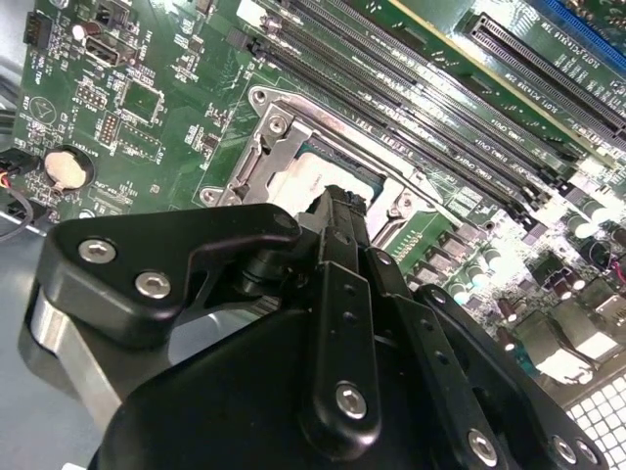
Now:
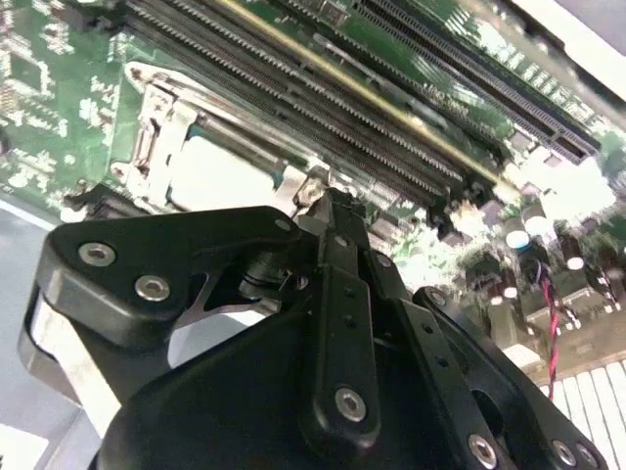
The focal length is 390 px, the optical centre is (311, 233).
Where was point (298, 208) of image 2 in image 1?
[390, 219]
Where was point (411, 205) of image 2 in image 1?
[488, 210]
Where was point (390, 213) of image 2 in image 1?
[470, 220]
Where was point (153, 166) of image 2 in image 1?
[252, 187]
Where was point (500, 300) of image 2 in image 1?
[569, 294]
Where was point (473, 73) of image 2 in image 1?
[560, 82]
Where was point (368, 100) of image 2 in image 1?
[464, 112]
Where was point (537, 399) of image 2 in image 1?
on the gripper
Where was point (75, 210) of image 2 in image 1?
hidden
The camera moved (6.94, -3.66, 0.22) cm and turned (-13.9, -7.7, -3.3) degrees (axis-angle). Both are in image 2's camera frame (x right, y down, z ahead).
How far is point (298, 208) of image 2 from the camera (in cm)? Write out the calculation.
Same point in image 1: (390, 219)
Lens distortion: small
With the camera's turn undone = (390, 219) rotated by (13.9, 7.7, 3.3) degrees = (455, 126)
Disparity in x = 455 - 298 = 157 px
Pixels from centre = 455 - 311 = 144 px
Depth = (focal length × move right - pixels from centre × move ahead) / disparity = (390 × 6.94 - 144 × 0.22) / 157 = (2706.6 - 31.68) / 157 = 2674.92 / 157 = 17.0 cm
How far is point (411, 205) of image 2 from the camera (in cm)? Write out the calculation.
Same point in image 1: (488, 210)
Lens distortion: small
With the camera's turn undone = (488, 210) rotated by (13.9, 7.7, 3.3) degrees = (570, 119)
Disparity in x = 570 - 411 = 159 px
Pixels from centre = 570 - 311 = 259 px
Depth = (focal length × move right - pixels from centre × move ahead) / disparity = (390 × 6.94 - 259 × 0.22) / 159 = (2706.6 - 56.98) / 159 = 2649.62 / 159 = 16.7 cm
